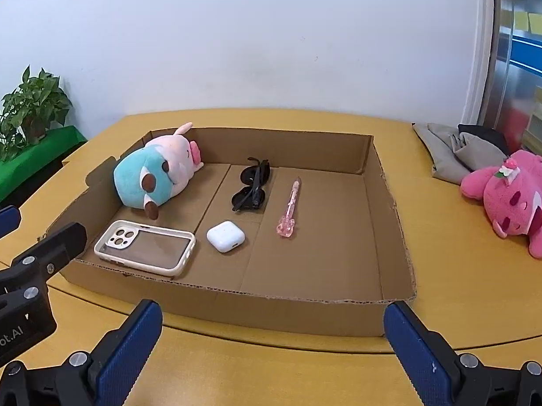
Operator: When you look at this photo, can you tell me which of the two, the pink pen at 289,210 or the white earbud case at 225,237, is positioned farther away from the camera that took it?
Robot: pink pen
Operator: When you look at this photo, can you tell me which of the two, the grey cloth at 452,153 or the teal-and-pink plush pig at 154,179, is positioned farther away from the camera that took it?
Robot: grey cloth
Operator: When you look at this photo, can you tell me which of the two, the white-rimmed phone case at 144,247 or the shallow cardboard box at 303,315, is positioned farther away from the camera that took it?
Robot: white-rimmed phone case
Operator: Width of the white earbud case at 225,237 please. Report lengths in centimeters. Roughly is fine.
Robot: 4
